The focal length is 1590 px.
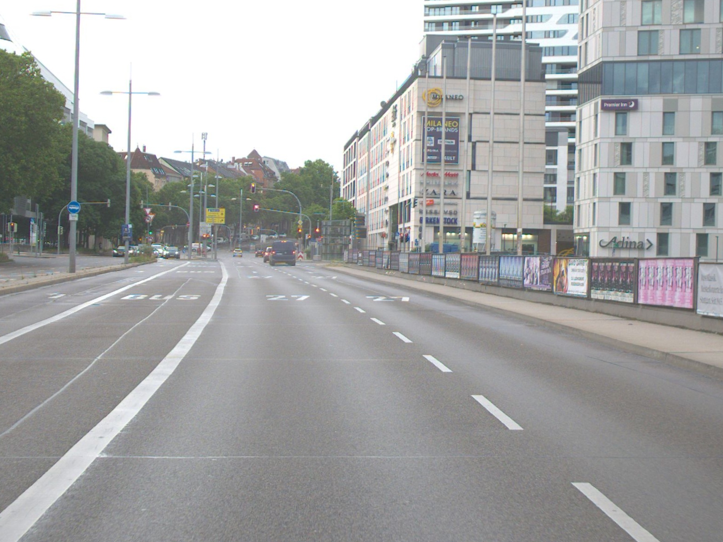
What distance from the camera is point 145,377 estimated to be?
1778cm

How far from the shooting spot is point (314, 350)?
22414mm

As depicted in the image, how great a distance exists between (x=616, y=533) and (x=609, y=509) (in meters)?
0.73

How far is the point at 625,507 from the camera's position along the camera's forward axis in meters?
9.42

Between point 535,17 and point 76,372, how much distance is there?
30242 millimetres

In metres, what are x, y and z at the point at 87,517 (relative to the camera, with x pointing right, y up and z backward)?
(-1.54, -1.38, -8.94)

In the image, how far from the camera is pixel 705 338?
80.1 ft

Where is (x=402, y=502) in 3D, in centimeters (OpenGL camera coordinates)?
(25, -137, -952)

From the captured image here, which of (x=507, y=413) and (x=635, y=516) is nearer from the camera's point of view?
(x=635, y=516)

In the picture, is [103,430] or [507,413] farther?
[507,413]

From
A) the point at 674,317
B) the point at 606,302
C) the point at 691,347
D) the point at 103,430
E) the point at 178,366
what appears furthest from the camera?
the point at 606,302

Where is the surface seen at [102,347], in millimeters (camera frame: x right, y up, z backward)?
(-3724, -1085, -22858)

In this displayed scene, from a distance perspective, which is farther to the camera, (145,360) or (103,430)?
(145,360)

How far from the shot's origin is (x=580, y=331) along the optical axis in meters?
28.4

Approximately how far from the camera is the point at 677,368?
20261 mm

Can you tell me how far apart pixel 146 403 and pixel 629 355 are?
29.9 ft

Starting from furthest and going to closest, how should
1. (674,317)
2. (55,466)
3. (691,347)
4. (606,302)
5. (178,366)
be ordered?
1. (606,302)
2. (674,317)
3. (691,347)
4. (178,366)
5. (55,466)

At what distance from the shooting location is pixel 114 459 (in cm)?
1123

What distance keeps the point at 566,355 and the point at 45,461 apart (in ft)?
38.6

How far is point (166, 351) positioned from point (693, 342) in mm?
7641

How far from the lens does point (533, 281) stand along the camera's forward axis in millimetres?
43673

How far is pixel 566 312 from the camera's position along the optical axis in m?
33.2

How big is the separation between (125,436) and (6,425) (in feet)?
4.43
